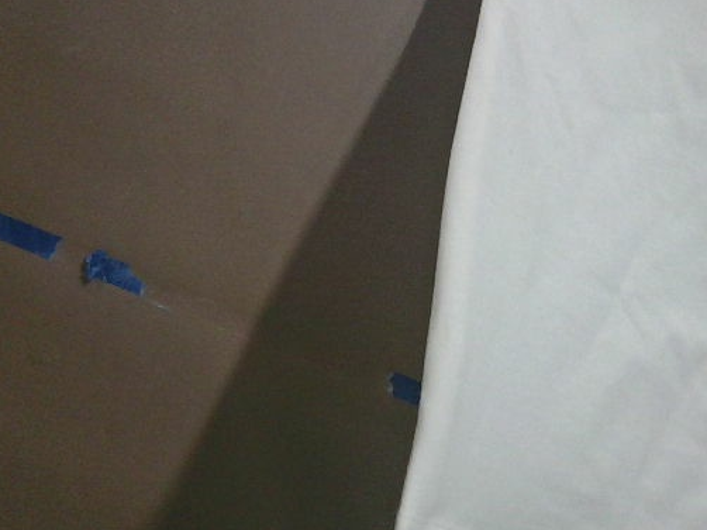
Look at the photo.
Pixel (611, 75) appears at a camera distance of 28.4 cm.
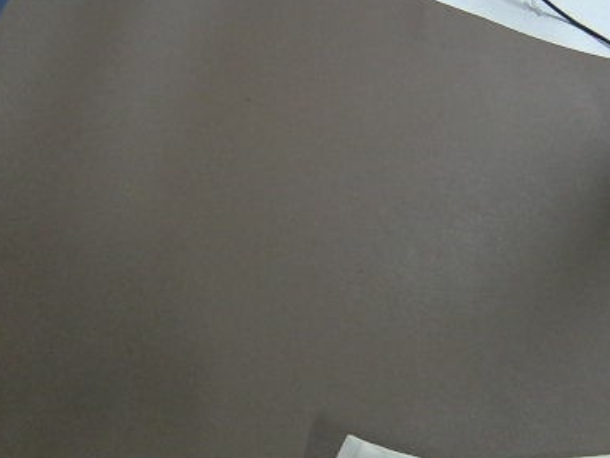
Pixel (243, 359) appears at a camera distance of 28.7 cm.
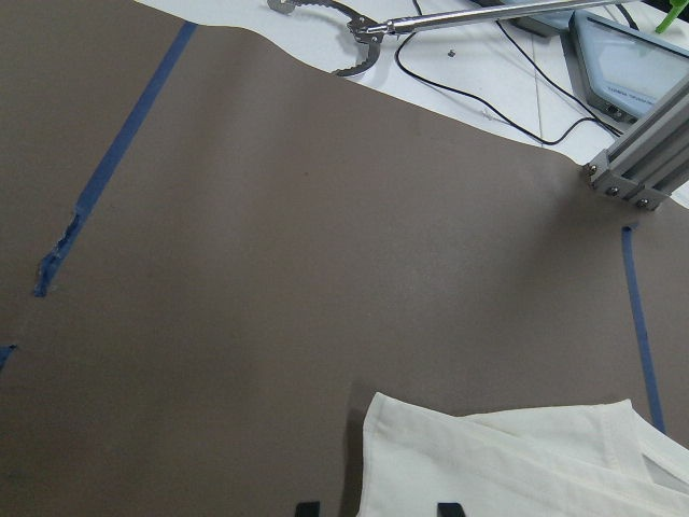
Pixel (160, 410) appears at a camera distance of 25.0 cm.
